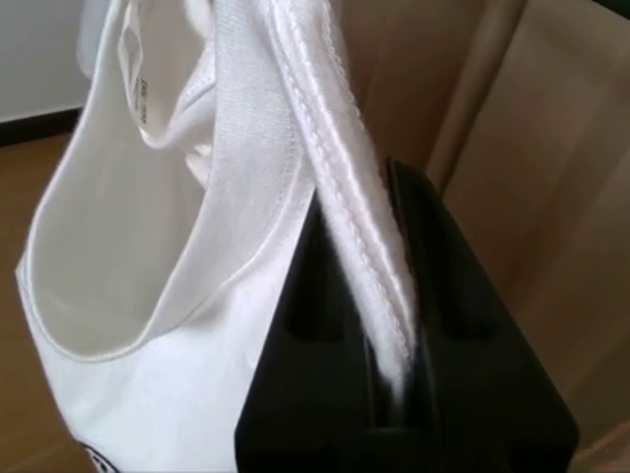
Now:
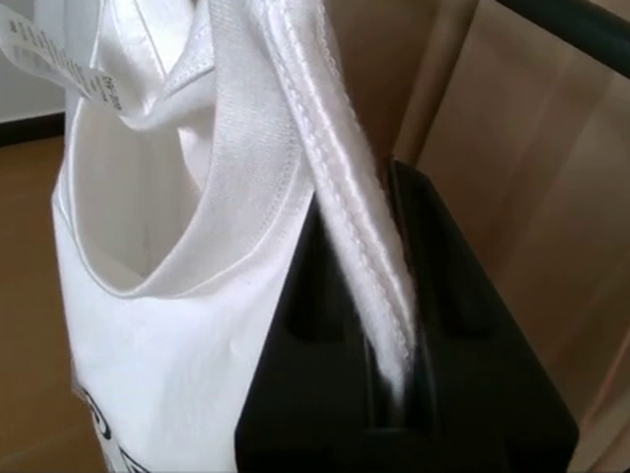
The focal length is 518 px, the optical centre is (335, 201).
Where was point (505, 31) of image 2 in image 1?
[558, 25]
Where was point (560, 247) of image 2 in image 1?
[611, 249]
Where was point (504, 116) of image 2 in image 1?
[553, 113]
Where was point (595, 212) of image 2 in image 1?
out of view
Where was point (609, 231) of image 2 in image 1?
out of view
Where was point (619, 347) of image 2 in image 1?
out of view
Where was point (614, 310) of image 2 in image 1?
out of view
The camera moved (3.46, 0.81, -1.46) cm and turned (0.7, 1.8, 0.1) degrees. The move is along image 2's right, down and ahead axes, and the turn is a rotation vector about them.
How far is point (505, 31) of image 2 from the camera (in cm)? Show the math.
In image 1: (558, 25)
Lens distortion: small
Corrected for the turn = (558, 25) rotated by (-0.7, -1.8, -0.1) degrees = (538, 34)
Parallax in x = 538 - 505 = 33 px
Pixels from centre = 538 - 335 = 203 px
Depth = (focal length * move right - pixels from centre * move ahead) / parallax = (518 * 3.46 - 203 * (-1.46)) / 33 = (1792.28 - (-296.38)) / 33 = 2088.66 / 33 = 63.3 cm
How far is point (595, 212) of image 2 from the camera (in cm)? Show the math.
In image 1: out of view, so can't triangulate
Depth by eye ≈ 61.4 cm
